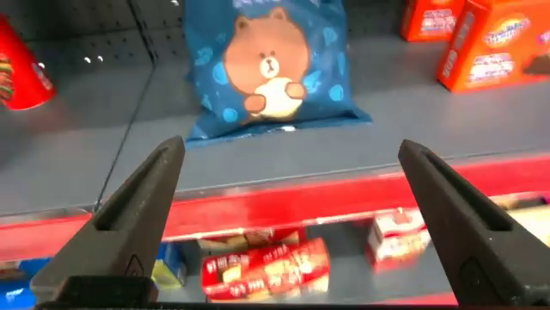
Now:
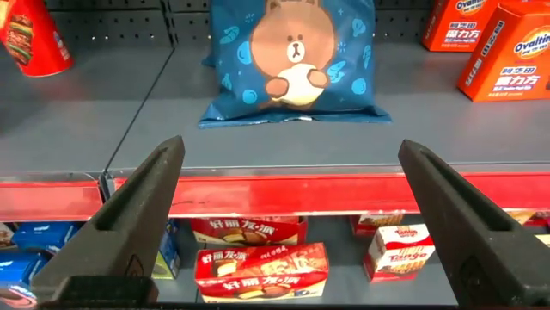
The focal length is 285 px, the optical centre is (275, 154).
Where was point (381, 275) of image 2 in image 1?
[382, 263]
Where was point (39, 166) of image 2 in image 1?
[33, 205]
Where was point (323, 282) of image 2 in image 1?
[326, 276]
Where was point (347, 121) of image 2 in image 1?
[329, 126]
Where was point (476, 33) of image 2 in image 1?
[451, 19]
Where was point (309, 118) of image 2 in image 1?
[292, 127]
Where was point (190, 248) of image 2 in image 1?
[195, 255]
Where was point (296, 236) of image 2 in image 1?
[296, 232]
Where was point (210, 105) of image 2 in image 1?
[194, 125]
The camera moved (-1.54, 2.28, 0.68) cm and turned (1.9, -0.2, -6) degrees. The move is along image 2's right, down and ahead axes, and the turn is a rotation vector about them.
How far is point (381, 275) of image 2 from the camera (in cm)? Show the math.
Same point in image 1: (382, 263)
Lens distortion: small
Corrected for the turn = (382, 263) rotated by (-1.9, 0.2, 6) degrees = (372, 285)
Shift in y = 285 − 275 = 10 px
Pixels from centre = 285 − 154 = 131 px
Depth = (focal length × move down − pixels from centre × move ahead) / shift = (285 × 2.28 − 131 × 0.68) / 10 = (649.8 − 89.08) / 10 = 560.72 / 10 = 56.1 cm
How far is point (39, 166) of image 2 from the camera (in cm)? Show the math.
Same point in image 1: (33, 205)
Lens distortion: small
Corrected for the turn = (33, 205) rotated by (-1.9, 0.2, 6) degrees = (29, 189)
Shift in y = 189 − 166 = 23 px
Pixels from centre = 189 − 154 = 35 px
Depth = (focal length × move down − pixels from centre × move ahead) / shift = (285 × 2.28 − 35 × 0.68) / 23 = (649.8 − 23.8) / 23 = 626 / 23 = 27.2 cm
